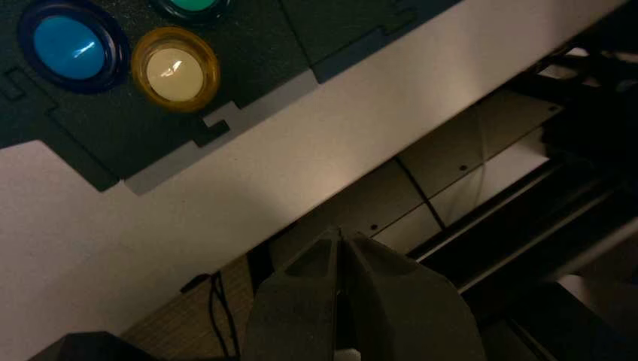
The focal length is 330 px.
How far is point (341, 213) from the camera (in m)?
0.478
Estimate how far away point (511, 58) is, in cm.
28.0
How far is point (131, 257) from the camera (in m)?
0.266
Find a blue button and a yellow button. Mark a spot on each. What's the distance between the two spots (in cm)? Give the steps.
Blue button: at (69, 49), depth ≈ 11.2 cm
Yellow button: at (174, 69), depth ≈ 12.4 cm
Gap across the image ≈ 3.1 cm
Depth gap = 12.4 - 11.2 = 1.2 cm
Total distance = sqrt(gap across the image^2 + depth gap^2) = sqrt(3.1^2 + 1.2^2) = 3.3 cm
